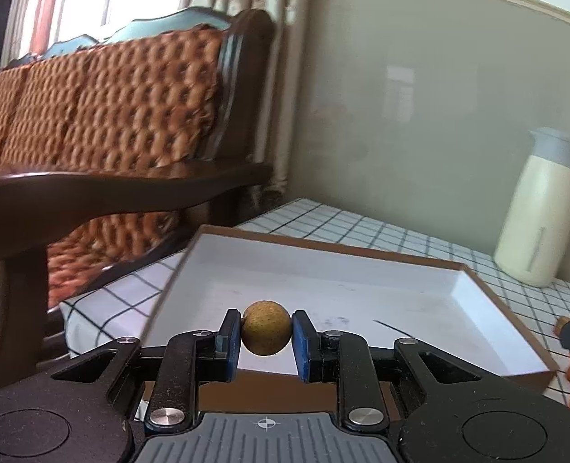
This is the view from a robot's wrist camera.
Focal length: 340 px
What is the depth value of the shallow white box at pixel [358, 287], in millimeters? 384 mm
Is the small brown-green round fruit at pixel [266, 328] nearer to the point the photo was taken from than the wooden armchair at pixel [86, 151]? yes
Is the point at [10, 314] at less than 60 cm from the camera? yes
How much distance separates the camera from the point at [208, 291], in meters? 0.326 m
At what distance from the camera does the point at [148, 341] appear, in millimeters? 196 mm
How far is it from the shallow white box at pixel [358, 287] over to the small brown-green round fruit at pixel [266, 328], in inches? 10.8 in
